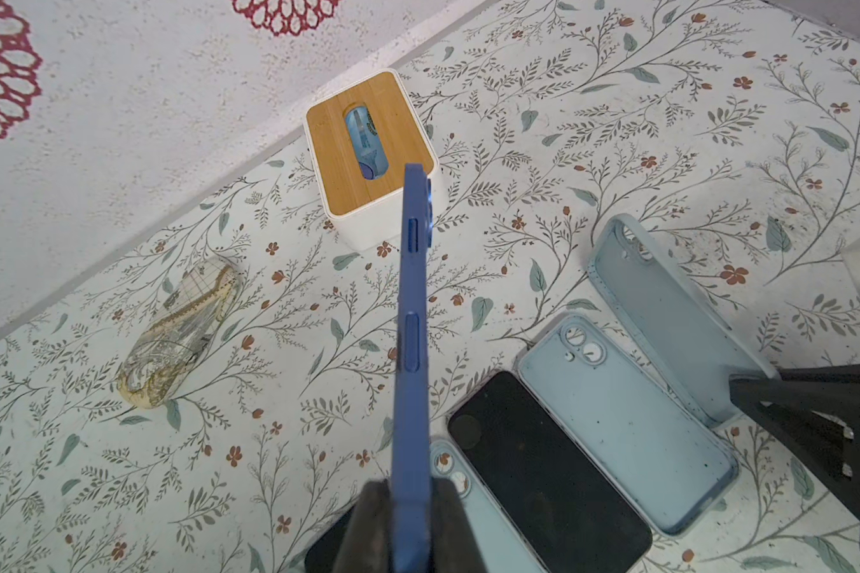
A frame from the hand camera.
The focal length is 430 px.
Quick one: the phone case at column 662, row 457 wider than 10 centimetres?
No
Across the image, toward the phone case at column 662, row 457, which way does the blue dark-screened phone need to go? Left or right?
Right
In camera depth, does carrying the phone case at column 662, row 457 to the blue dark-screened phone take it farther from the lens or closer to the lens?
Closer
